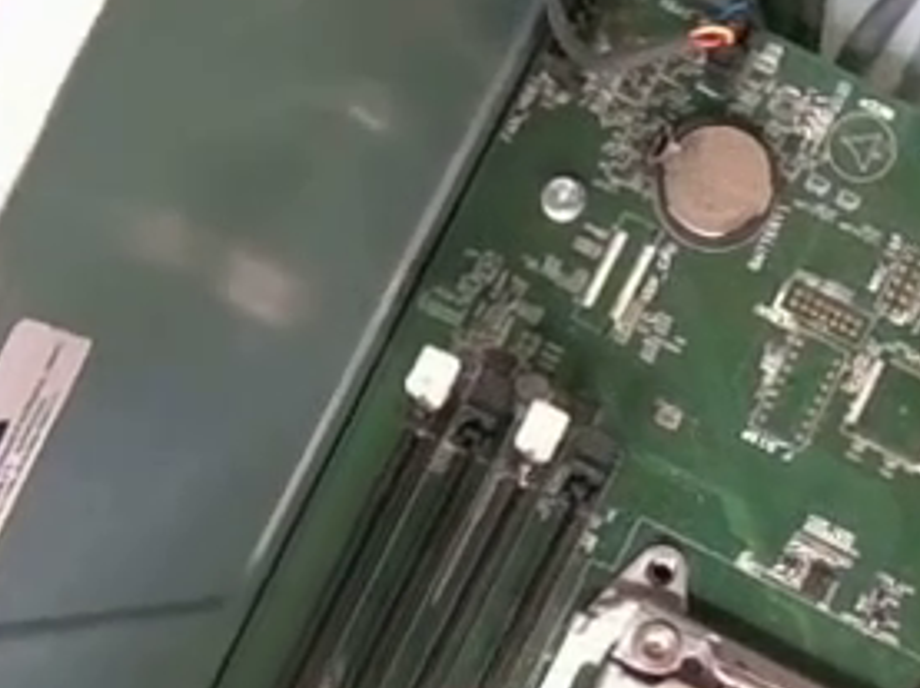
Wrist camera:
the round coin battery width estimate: 2 cm
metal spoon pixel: metal spoon not visible
